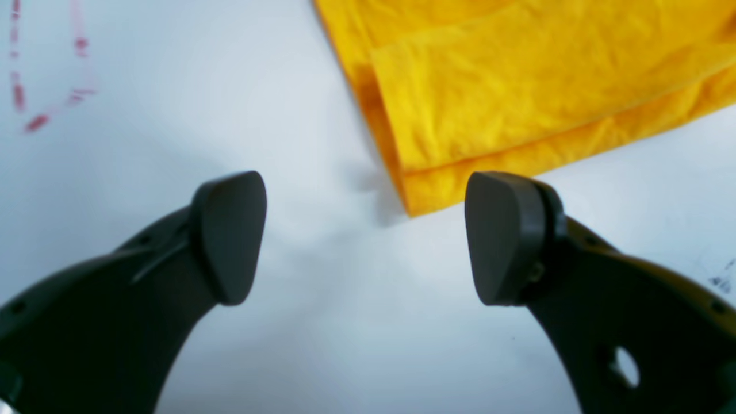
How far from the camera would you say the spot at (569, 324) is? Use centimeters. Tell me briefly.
Around 6.9 centimeters.
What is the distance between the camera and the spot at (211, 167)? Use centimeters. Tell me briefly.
19.4 centimeters.
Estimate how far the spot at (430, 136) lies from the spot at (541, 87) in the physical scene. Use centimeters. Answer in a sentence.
It's about 6.1 centimeters.
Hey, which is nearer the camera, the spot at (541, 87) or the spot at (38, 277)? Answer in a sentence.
That's the spot at (541, 87).
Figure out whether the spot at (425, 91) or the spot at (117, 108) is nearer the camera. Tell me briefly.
The spot at (425, 91).
